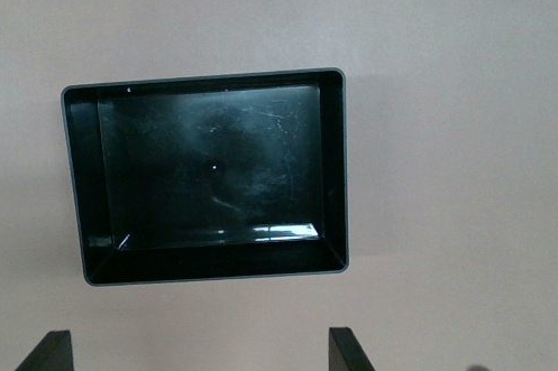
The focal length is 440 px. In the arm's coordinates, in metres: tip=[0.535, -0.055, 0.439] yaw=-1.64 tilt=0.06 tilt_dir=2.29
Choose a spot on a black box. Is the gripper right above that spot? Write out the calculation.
Black box: pixel (203, 268)
Where the gripper would land: (232, 171)
Gap right in the picture: about -0.034 m
Gap up in the picture: about -0.111 m
Picture right, in the arm's axes = (cos(yaw), sin(yaw)) = (cos(-1.64), sin(-1.64)) = (-0.069, -0.998)
Picture up, in the arm's axes = (-sin(yaw), cos(yaw)) = (0.998, -0.069)
Move = gap right * picture right + gap up * picture up = -0.034 * (-0.069, -0.998) + (-0.111) * (0.998, -0.069) = (-0.108, 0.042) m
Goal = tip + move = (0.535, -0.055) + (-0.108, 0.042) = (0.427, -0.013) m
Distance to move = sqrt((-0.108)^2 + 0.042^2) = 0.116 m
Lined up (within 0.02 m)? 0.116 >= 0.02, so no
